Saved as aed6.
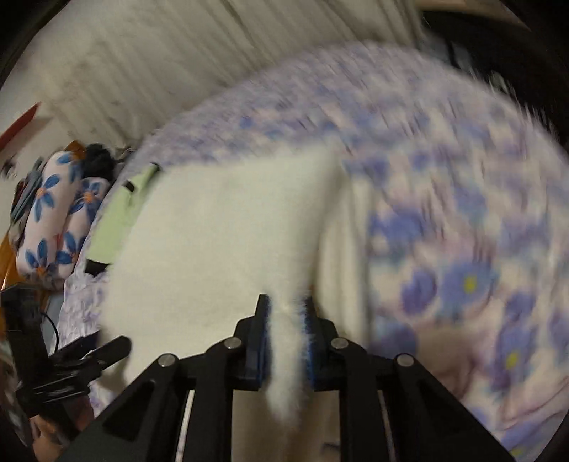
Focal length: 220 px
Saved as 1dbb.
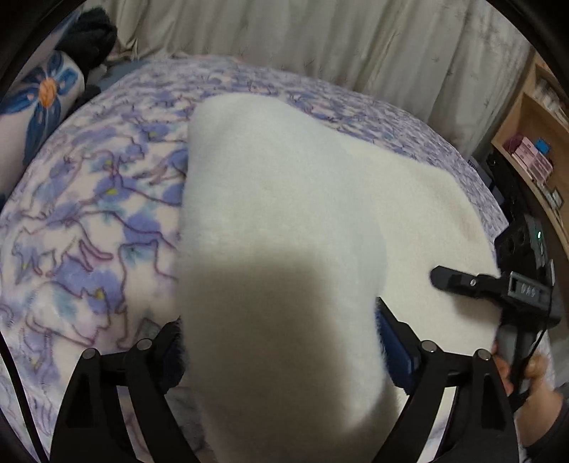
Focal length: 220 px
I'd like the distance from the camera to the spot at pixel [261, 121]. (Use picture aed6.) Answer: 16.7 inches
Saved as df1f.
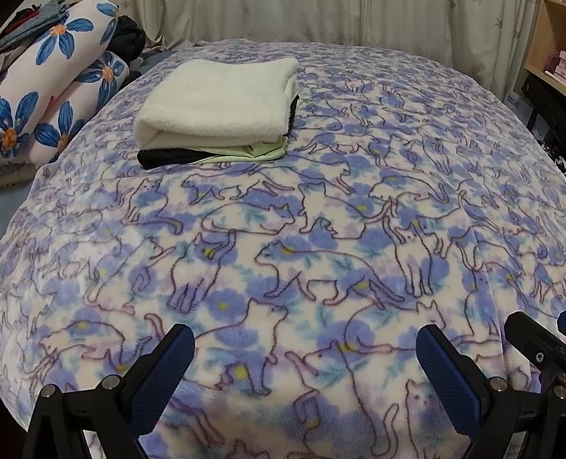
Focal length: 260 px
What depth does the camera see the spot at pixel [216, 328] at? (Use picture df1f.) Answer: 9.1 inches
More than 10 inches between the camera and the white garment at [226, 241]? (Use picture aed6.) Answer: no
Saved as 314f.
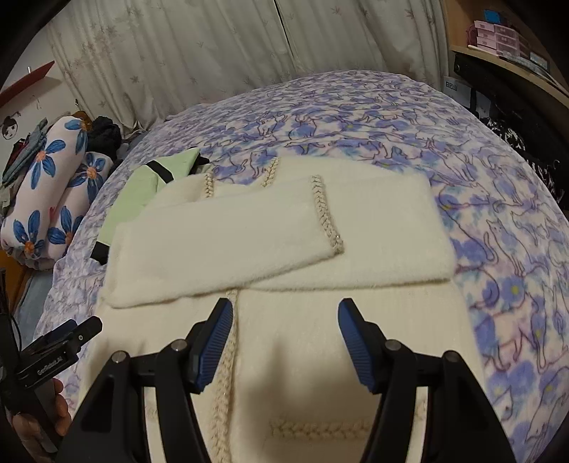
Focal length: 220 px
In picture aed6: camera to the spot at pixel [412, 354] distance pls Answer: 4.5 inches
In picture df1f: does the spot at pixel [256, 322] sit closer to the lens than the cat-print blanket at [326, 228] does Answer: yes
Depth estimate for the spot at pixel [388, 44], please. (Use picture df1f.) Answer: 41.2 inches
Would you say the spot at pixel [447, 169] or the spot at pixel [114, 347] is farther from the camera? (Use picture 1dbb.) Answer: the spot at pixel [447, 169]
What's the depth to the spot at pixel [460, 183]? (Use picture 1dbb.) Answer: 19.0 inches
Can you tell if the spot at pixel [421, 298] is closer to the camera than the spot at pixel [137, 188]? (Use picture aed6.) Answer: yes
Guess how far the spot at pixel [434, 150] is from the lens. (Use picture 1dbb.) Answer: 22.4 inches
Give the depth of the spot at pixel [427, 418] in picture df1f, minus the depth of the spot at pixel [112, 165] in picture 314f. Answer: -25.6 inches
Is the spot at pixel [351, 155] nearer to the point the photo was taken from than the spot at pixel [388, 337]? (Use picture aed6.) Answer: no
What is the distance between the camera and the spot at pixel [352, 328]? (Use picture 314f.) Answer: 3.6 inches
